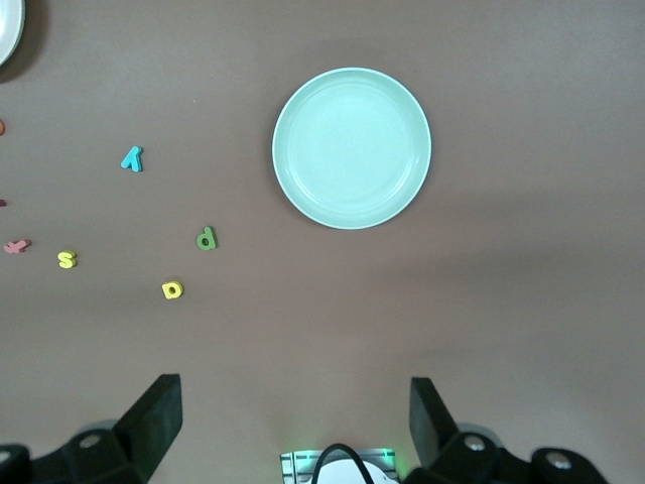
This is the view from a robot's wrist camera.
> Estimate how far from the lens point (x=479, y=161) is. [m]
0.518 meters
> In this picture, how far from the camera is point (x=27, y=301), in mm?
585 millimeters
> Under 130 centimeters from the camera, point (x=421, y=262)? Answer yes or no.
yes
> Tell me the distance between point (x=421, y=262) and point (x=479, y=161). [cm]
15.8 centimeters
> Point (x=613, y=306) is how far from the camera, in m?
0.582 meters
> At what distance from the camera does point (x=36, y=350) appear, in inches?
24.0 inches
